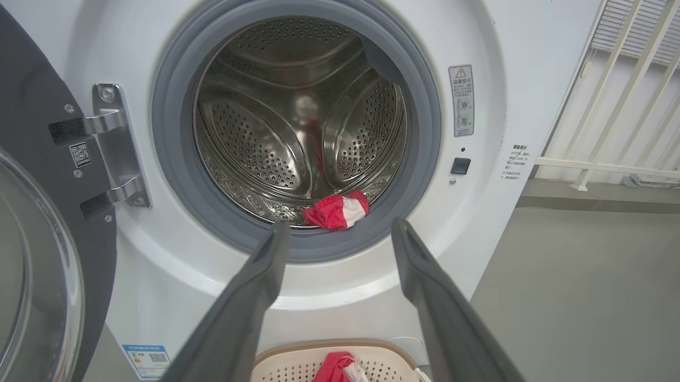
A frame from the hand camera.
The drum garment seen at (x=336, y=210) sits 43.1 centimetres from the camera.
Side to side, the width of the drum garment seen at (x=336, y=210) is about 5.8 centimetres.
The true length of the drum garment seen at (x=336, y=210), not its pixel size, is 11.6 centimetres.
